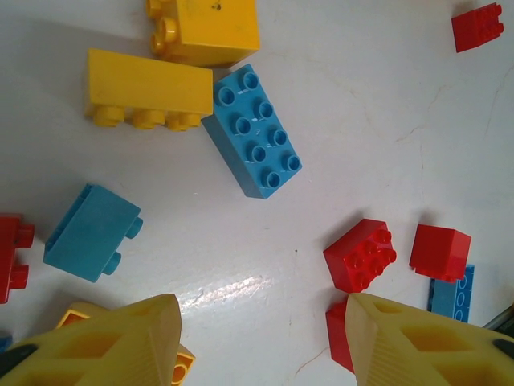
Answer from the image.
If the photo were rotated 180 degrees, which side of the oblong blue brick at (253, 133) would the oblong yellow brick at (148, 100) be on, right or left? right
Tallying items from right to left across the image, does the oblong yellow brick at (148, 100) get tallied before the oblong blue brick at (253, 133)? no
